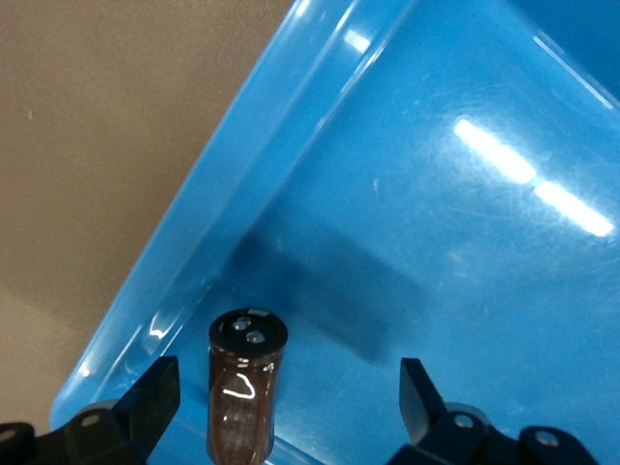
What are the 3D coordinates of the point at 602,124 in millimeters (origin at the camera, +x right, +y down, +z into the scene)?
(94, -36, 121)

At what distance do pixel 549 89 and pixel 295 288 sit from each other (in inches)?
4.35

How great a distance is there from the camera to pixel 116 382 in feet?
0.47

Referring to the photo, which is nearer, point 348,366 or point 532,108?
point 532,108

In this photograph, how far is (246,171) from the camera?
105mm

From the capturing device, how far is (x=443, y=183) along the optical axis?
13.1 centimetres

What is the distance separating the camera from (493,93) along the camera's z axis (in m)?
0.12

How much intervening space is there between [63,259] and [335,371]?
0.12 m

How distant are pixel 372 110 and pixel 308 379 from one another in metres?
0.12

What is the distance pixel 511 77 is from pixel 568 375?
0.12m

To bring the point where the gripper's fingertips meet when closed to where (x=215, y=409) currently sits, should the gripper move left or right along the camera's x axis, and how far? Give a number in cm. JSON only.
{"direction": "left", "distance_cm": 2.6}

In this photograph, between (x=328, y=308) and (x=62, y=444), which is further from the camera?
(x=328, y=308)

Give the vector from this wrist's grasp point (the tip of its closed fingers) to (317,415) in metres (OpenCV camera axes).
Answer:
(0.012, 0.021, 0.009)

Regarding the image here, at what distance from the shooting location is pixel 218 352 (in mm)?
132

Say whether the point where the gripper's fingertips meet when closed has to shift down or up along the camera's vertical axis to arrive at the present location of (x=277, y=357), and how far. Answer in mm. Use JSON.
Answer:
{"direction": "up", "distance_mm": 18}

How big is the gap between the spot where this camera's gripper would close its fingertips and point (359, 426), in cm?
4.3

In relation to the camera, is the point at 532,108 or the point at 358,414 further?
the point at 358,414

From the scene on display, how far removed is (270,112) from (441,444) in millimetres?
96

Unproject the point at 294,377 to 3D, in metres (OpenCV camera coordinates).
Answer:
(-0.008, 0.062, 0.166)

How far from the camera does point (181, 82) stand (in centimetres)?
12.8

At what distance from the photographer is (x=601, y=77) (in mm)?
115

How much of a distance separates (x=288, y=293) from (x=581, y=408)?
0.450 ft

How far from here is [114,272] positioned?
157 mm

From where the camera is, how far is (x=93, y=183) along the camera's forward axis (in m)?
0.14

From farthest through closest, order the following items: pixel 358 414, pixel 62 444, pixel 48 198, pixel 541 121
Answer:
pixel 358 414 → pixel 48 198 → pixel 541 121 → pixel 62 444

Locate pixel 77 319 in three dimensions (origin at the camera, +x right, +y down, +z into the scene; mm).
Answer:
(-106, 37, 167)

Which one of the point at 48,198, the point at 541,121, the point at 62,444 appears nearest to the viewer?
the point at 62,444
